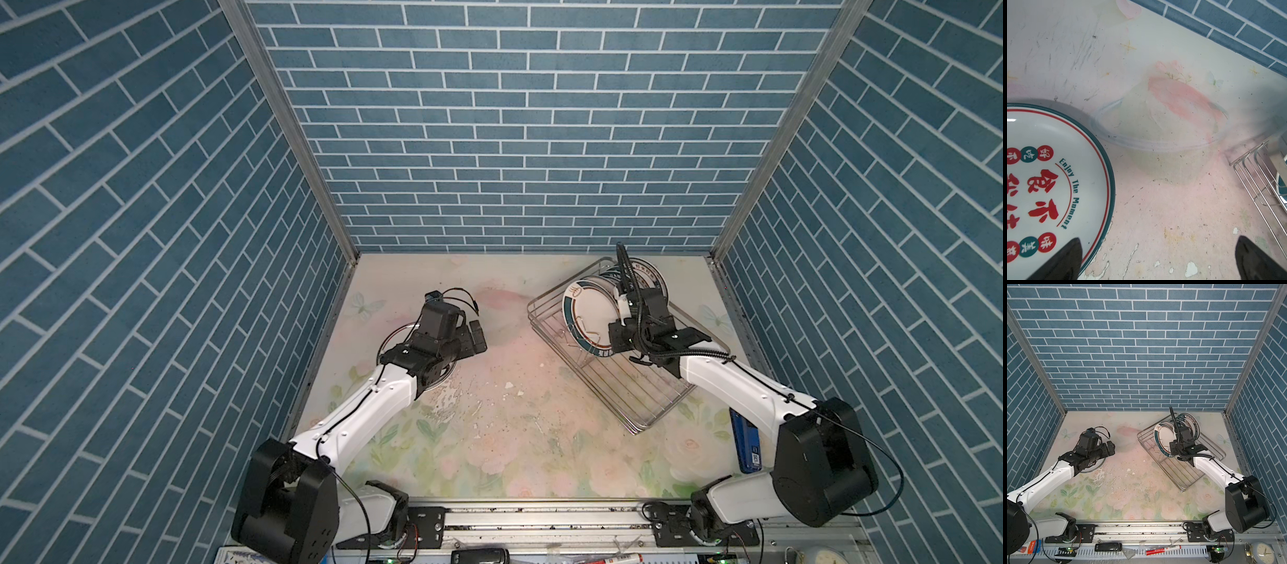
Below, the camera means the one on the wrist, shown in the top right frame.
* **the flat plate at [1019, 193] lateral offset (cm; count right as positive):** -15.5
